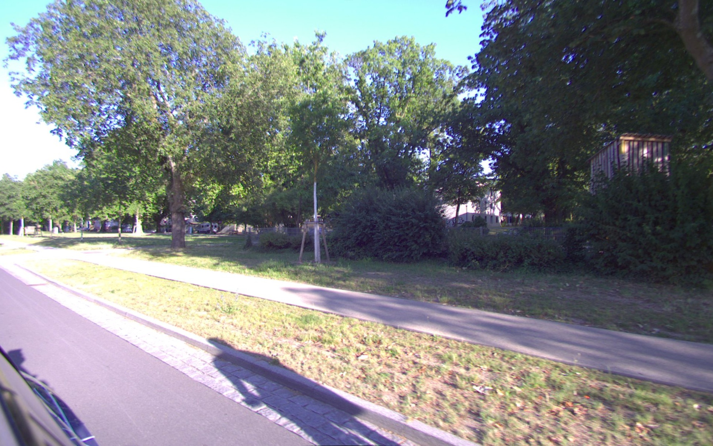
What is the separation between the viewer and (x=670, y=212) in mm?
7018

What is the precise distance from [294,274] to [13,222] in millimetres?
68133

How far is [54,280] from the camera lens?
11311 mm

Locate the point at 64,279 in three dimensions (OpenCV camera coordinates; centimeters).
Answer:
(-889, 174, 1151)

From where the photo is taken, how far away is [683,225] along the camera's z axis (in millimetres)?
6895

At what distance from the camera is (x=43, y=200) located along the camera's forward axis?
38.0m

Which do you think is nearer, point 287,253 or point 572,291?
point 572,291

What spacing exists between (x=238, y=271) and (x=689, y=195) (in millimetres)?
11063

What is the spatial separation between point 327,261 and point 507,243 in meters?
5.71

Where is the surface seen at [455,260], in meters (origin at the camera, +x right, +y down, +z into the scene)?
(2.88, 1.04, 10.26)

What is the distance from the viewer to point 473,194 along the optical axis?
5217cm

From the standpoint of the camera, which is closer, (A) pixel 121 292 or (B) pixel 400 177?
(A) pixel 121 292

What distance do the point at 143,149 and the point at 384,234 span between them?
13677 mm

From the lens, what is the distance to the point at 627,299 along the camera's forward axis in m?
5.99

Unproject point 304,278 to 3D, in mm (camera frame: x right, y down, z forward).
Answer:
(-1215, 1433, 9703)

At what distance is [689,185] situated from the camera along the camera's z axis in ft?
23.1

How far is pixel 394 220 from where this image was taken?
11.6m

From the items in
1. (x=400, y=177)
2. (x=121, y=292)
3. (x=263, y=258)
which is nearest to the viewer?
(x=121, y=292)

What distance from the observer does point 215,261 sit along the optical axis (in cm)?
1390

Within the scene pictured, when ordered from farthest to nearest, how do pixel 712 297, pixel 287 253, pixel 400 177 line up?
1. pixel 400 177
2. pixel 287 253
3. pixel 712 297

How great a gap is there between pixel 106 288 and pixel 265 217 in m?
22.6

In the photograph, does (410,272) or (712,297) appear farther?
(410,272)

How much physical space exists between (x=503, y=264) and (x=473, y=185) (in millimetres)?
45612
